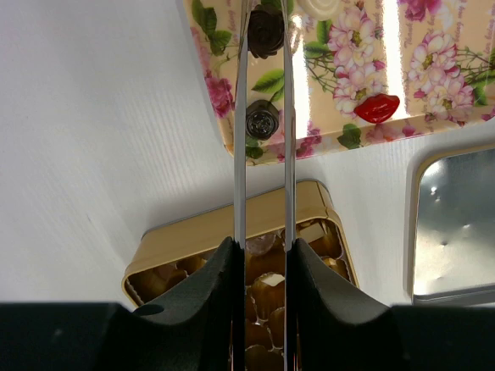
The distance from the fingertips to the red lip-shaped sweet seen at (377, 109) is 15 centimetres.
